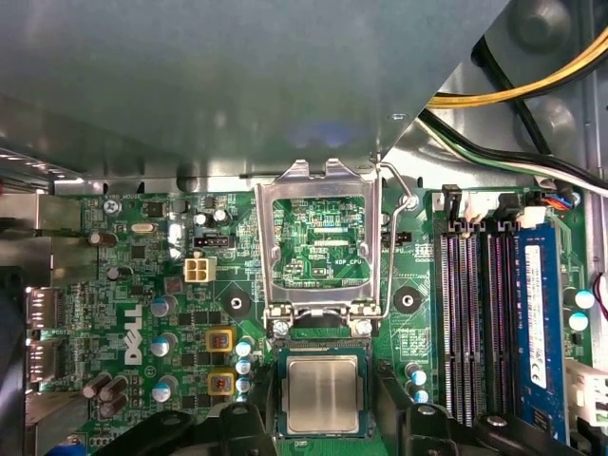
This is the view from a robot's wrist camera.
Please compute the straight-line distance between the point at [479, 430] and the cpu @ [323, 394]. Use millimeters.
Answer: 68 mm or so.
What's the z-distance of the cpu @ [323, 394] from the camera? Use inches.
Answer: Roughly 6.2 in.
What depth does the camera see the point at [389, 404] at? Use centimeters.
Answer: Its depth is about 12.6 cm.
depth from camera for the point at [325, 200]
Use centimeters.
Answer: About 16.9 cm from the camera.
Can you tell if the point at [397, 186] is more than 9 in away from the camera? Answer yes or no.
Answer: No.
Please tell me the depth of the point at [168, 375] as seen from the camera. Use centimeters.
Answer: It's 16.5 cm away.
